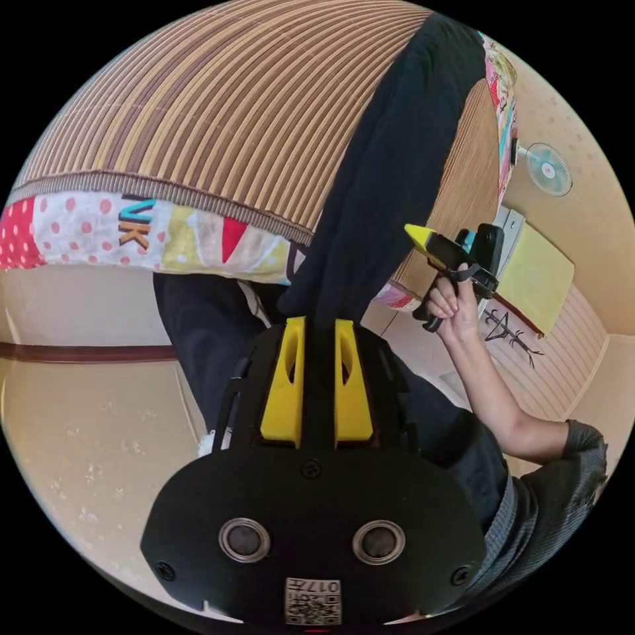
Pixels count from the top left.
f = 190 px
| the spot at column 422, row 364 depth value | 2.6m |
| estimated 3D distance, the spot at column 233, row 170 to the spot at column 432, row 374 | 3.1m |
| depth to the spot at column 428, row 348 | 2.5m |
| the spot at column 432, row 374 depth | 2.5m |
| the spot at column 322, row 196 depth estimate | 0.2m |
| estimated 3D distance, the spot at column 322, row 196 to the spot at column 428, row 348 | 2.9m |
